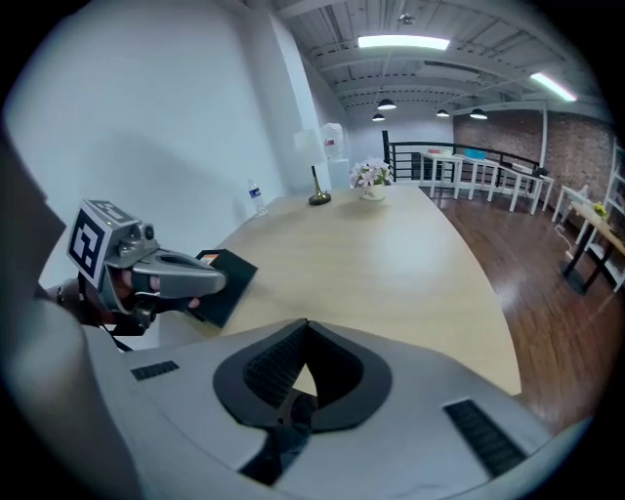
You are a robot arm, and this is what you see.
range to point (429, 196): 2.524 meters
range to point (406, 147): 3.703 meters
range to point (429, 200): 0.579 meters
range to point (425, 315): 0.224 meters
range to point (281, 171): 1.177 meters
